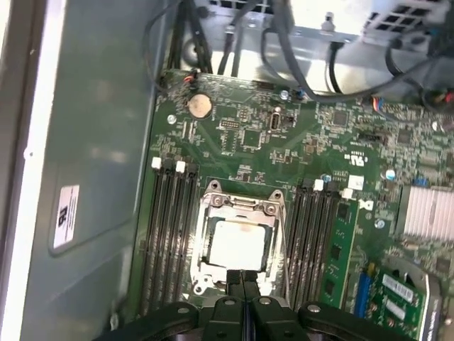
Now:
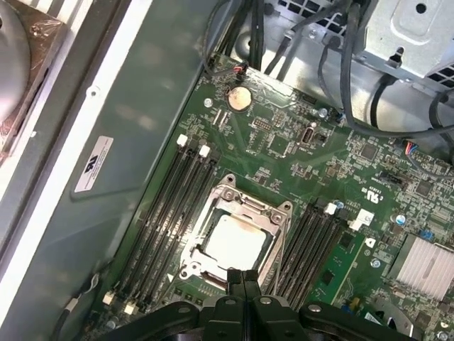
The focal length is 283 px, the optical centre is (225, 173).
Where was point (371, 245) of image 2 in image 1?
[370, 207]
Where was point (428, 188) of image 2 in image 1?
[408, 136]
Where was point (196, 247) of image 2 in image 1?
[202, 260]
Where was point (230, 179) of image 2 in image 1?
[214, 185]
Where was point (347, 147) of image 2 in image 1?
[318, 120]
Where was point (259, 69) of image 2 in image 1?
[211, 72]
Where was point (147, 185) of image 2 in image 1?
[139, 215]
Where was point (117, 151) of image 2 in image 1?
[89, 195]
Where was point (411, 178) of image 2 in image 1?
[389, 131]
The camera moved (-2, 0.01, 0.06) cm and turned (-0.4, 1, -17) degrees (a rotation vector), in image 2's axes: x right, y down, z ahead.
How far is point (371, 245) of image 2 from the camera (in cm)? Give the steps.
Match in image 1: (370, 207)
Lens distortion: small
Corrected for the turn = (370, 207) rotated by (0.4, -1, 17) degrees = (348, 245)
Disparity in x = 348 - 371 = -23 px
Pixels from centre = 348 - 225 = 123 px
Depth = (focal length · move right - pixels from centre · move ahead) / disparity = (283 · (-2) - 123 · 0.06) / (-23) = (-566 - 7.38) / (-23) = -573.38 / (-23) = 24.9 cm
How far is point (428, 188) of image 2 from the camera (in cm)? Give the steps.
Match in image 1: (408, 136)
Lens distortion: small
Corrected for the turn = (408, 136) rotated by (0.4, -1, 17) degrees = (404, 188)
Disparity in x = 404 - 428 = -24 px
Pixels from centre = 404 - 225 = 179 px
Depth = (focal length · move right - pixels from centre · move ahead) / disparity = (283 · (-2) - 179 · 0.06) / (-24) = (-566 - 10.74) / (-24) = -576.74 / (-24) = 24.0 cm
